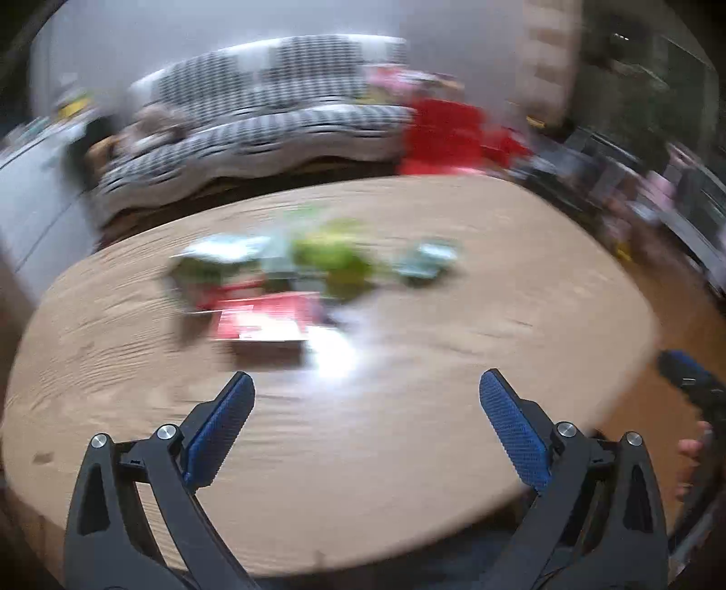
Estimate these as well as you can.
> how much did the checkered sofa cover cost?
can't tell from a photo
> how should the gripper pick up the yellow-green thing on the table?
close the jaws slowly and gently around it, since it may be soft and crumple easily.
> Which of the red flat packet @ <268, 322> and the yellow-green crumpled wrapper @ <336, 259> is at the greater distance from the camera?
Of the red flat packet @ <268, 322> and the yellow-green crumpled wrapper @ <336, 259>, the more distant from the viewpoint is the yellow-green crumpled wrapper.
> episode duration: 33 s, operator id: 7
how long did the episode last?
33 seconds
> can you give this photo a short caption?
gripper over a cluttered wooden table
